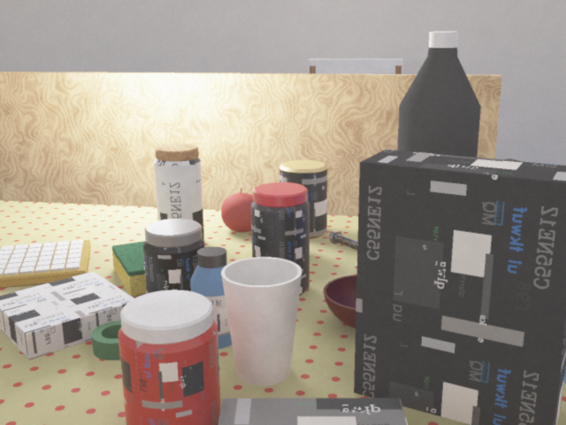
relative depth the jar at (179, 183) wrt the box at (59, 312):
9.4 inches
depth reading for the cup at (262, 316):
23.0 inches
distance camera to the bolt at (338, 239):
38.6 inches
viewer distance to the point at (111, 416):
22.3 inches
the point at (186, 158) z-depth:
36.8 inches
deeper object, the point at (267, 239) vs the point at (161, 81):
The point at (161, 81)
which farther the point at (405, 81) or the point at (9, 288):
The point at (405, 81)
measured distance the bolt at (338, 239) to the box at (59, 312):
16.9 inches
